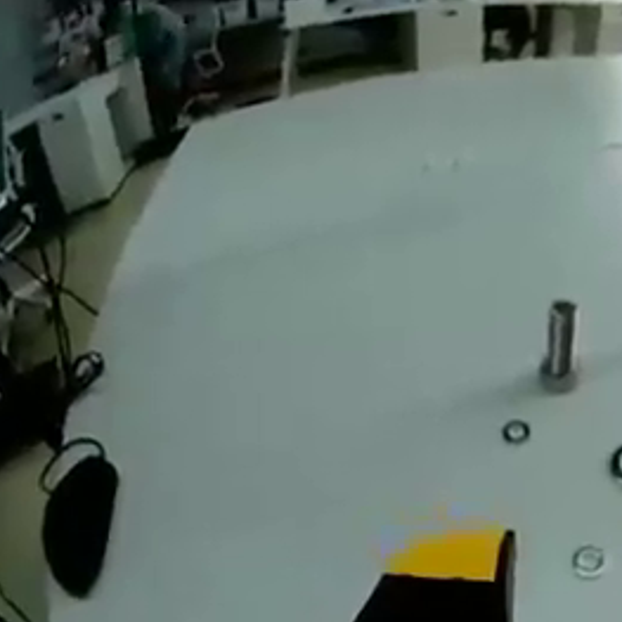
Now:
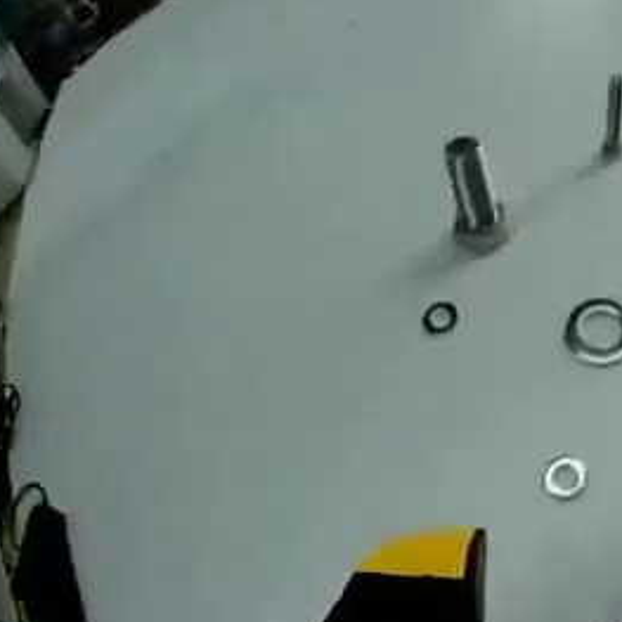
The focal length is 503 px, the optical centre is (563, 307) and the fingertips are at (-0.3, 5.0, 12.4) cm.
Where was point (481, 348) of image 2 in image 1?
[542, 461]
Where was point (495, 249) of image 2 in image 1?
[565, 392]
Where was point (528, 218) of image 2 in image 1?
[595, 374]
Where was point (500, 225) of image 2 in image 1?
[575, 375]
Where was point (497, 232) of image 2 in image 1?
[570, 380]
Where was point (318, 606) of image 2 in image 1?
[353, 618]
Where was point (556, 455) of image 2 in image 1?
[586, 545]
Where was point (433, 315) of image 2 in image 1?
[511, 429]
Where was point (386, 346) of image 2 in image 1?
[459, 446]
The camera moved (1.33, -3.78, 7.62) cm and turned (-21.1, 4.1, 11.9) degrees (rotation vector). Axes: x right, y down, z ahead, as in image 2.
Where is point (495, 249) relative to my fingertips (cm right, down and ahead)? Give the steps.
Match in image 1: (565, 392)
Lens distortion: small
With the camera's turn undone = (565, 392) rotated by (21.1, -4.1, -11.9) degrees = (527, 207)
Parallax in y = 207 - 249 = -42 px
Pixels from centre = 207 - 307 = -100 px
Depth = (focal length * move down - pixels from centre * move ahead) / parallax = (503 * (-3.78) - (-100) * 7.62) / (-42) = (-1901.34 - (-762)) / (-42) = -1139.34 / (-42) = 27.1 cm
Right of the camera = (x - centre x) * depth / focal length = (495 - 563) * 27.1 / 503 = -3.7 cm
Down from the camera = (y - centre y) * depth / focal length = (249 - 307) * 27.1 / 503 = -3.1 cm
From the fingertips = (right, down, depth) - fingertips = (-3.7, -3.1, 27.1) - (-0.3, 5.0, 12.4) = (-3.4, -8.1, 14.7) cm
Between the fingers? no
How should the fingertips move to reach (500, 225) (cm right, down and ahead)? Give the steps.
Match in image 1: (575, 375)
Lens distortion: small
With the camera's turn undone = (575, 375) rotated by (21.1, -4.1, -11.9) degrees = (533, 188)
Parallax in y = 188 - 225 = -37 px
Pixels from centre = 188 - 307 = -119 px
Depth = (focal length * move down - pixels from centre * move ahead) / parallax = (503 * (-3.78) - (-119) * 7.62) / (-37) = (-1901.34 - (-906.78)) / (-37) = -994.56 / (-37) = 26.9 cm
Right of the camera = (x - centre x) * depth / focal length = (500 - 563) * 26.9 / 503 = -3.4 cm
Down from the camera = (y - centre y) * depth / focal length = (225 - 307) * 26.9 / 503 = -4.4 cm
From the fingertips = (right, down, depth) - fingertips = (-3.4, -4.4, 26.9) - (-0.3, 5.0, 12.4) = (-3.1, -9.4, 14.5) cm
Between the fingers? no
